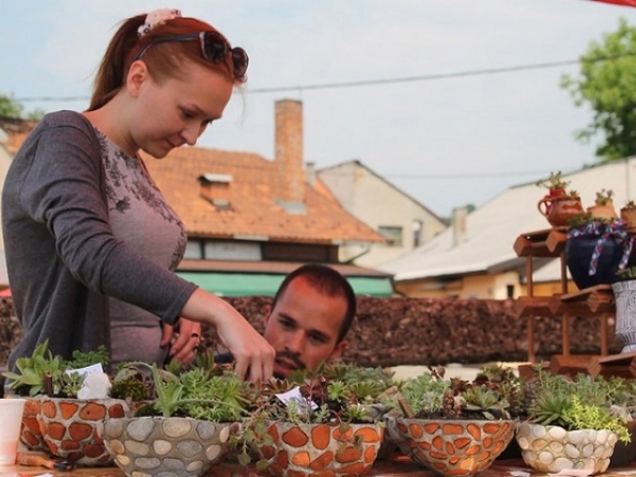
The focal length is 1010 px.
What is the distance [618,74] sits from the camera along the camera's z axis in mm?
31186

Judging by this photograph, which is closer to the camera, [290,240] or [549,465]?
[549,465]

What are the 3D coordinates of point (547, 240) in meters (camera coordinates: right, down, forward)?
(0.79, 0.01, 3.47)

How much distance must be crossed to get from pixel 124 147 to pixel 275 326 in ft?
2.42

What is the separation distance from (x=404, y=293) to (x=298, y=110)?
5.71 meters

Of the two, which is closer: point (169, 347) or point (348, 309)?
point (169, 347)

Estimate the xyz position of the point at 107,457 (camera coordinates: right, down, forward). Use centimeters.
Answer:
(-36, 37, 173)

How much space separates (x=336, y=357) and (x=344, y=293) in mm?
175

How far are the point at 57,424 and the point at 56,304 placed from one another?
0.32 metres

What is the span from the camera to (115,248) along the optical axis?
1.72 m

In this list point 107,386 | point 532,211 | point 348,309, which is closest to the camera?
point 107,386

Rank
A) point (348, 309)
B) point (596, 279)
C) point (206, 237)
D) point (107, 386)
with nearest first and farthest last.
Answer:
point (107, 386), point (348, 309), point (596, 279), point (206, 237)

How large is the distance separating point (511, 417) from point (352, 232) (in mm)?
23752

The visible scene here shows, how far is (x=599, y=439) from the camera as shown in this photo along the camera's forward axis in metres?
1.81

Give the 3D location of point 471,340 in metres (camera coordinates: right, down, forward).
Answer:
(1.20, 0.79, 7.81)

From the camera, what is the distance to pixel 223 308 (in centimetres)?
168

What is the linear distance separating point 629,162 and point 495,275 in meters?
4.08

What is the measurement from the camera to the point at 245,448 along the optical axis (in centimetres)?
154

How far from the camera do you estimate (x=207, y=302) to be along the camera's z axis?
1686 mm

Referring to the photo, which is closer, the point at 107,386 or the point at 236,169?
the point at 107,386

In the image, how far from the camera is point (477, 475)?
176 cm

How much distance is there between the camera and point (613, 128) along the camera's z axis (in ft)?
104

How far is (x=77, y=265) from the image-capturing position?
1.73 metres
